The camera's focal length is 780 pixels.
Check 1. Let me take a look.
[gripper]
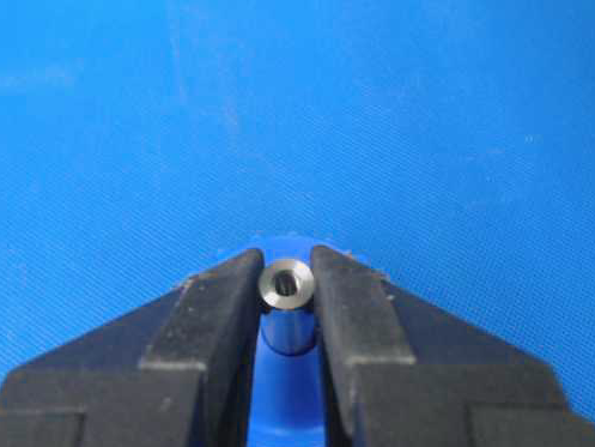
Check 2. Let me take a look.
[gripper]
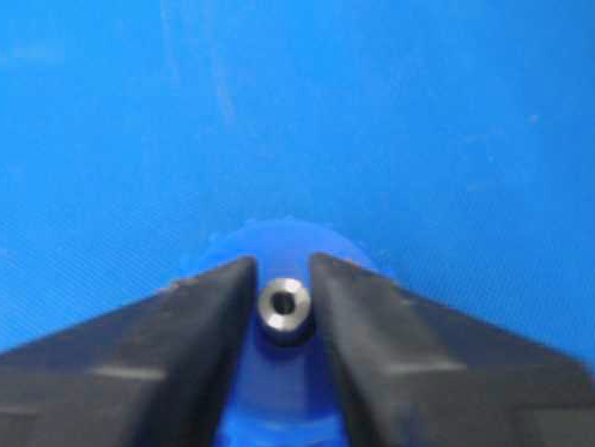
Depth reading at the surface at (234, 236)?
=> around 7.0 inches
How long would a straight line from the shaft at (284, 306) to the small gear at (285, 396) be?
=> around 0.7 inches
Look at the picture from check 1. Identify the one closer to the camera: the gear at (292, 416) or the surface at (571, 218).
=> the gear at (292, 416)
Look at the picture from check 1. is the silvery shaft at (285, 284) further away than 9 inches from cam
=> no
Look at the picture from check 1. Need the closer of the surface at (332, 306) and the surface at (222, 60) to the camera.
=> the surface at (332, 306)
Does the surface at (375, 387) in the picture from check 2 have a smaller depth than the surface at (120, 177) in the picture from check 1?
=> yes
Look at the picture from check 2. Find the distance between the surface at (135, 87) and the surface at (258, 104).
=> around 1.5 inches
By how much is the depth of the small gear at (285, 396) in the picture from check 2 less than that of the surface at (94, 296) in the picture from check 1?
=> 2.5 inches
